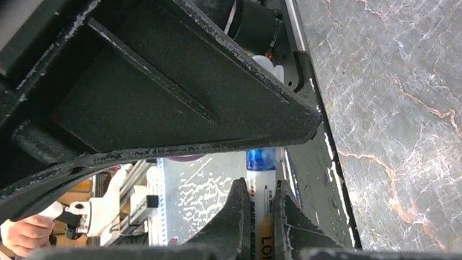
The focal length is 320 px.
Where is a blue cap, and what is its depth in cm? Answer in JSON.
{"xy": [260, 157], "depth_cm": 11.8}
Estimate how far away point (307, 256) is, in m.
0.03
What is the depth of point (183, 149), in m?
0.11
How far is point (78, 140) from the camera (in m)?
0.10
